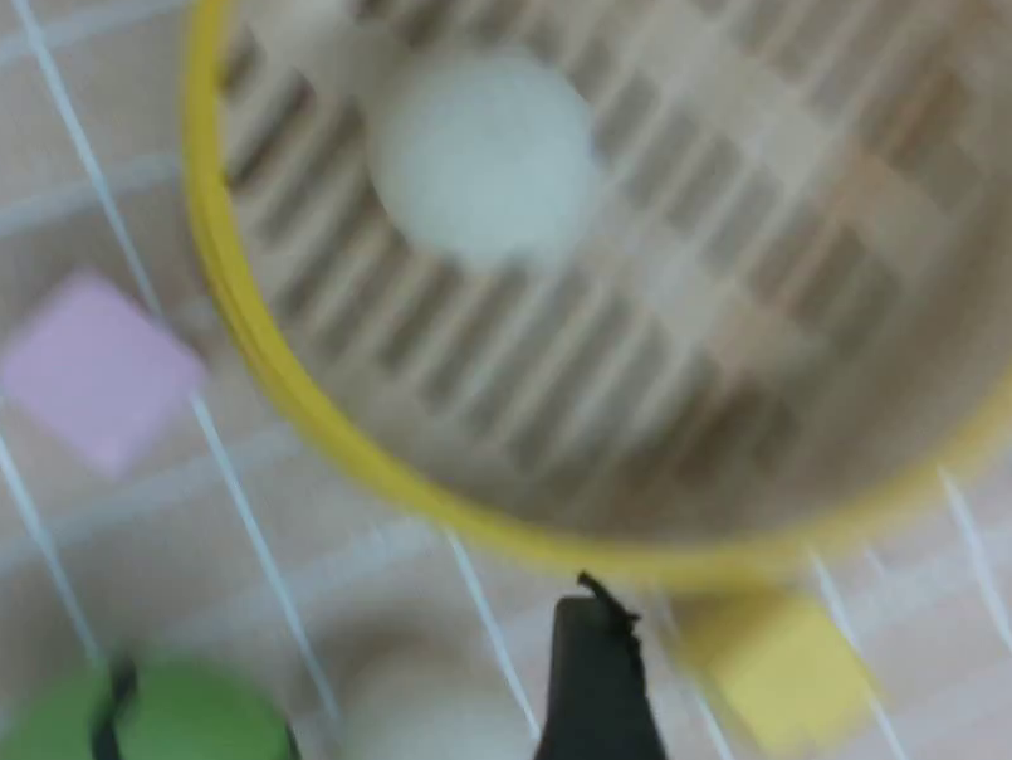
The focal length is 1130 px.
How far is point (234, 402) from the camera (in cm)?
30.4
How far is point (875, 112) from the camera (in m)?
0.309
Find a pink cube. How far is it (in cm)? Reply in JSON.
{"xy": [97, 371], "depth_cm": 26.1}
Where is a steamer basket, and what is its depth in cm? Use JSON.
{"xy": [668, 409], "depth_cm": 30.4}
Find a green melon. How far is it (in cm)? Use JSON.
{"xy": [147, 755], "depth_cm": 23.4}
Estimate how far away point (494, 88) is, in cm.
25.0
